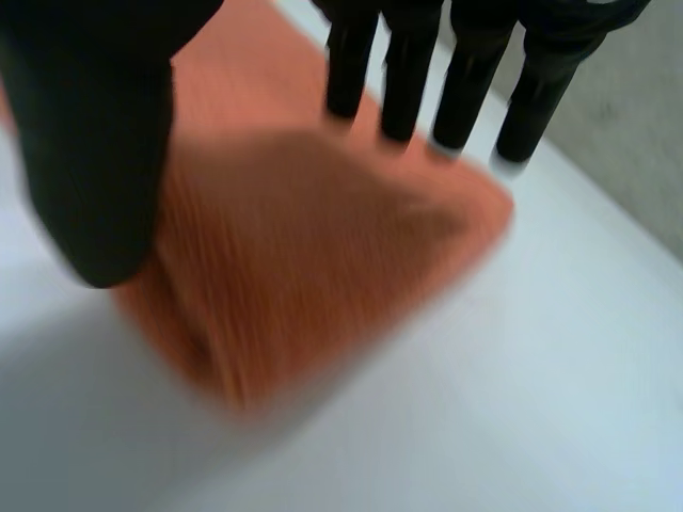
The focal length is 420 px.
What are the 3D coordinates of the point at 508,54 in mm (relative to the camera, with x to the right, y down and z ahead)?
(250, -289, 611)

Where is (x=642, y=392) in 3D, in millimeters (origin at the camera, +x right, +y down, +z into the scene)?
(185, 85, 252)

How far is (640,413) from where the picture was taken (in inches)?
9.29

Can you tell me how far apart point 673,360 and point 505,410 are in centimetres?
21.4

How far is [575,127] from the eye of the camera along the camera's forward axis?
58.4cm

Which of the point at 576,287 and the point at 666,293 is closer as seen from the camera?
the point at 576,287

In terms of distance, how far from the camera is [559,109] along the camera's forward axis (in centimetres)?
58.8

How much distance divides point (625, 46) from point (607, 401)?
50.7 cm

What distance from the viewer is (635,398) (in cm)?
24.3

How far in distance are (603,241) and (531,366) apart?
26.9 centimetres

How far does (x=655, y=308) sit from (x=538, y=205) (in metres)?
0.139

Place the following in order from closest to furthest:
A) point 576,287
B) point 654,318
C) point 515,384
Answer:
point 515,384 < point 576,287 < point 654,318

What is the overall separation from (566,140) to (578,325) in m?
0.429

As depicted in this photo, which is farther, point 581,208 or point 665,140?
point 665,140

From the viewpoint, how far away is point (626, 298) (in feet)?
1.122

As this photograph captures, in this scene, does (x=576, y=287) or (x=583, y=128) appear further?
(x=583, y=128)

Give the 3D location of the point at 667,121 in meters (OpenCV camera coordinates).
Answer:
(0.414, -0.165, 0.524)

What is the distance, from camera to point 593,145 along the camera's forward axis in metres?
0.577

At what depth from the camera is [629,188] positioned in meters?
0.566

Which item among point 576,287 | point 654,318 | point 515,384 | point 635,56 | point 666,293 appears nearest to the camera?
point 515,384

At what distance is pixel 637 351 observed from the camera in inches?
11.26

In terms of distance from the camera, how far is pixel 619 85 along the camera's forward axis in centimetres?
54.3

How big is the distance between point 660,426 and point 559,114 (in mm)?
477
